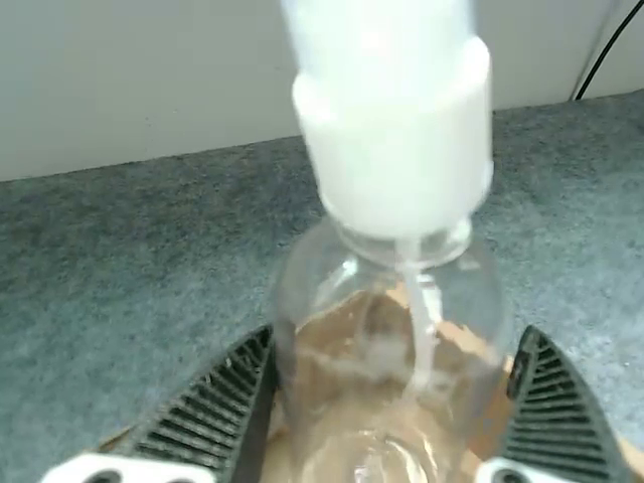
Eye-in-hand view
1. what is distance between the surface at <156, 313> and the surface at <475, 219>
16 centimetres
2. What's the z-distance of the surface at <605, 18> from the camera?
31 centimetres
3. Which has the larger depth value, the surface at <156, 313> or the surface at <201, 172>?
the surface at <201, 172>
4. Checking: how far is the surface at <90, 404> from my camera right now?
15 centimetres
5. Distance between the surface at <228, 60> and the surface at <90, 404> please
18 centimetres
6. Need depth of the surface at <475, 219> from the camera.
23 centimetres
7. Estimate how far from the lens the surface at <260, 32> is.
25 centimetres
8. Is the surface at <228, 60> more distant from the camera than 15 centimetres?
yep
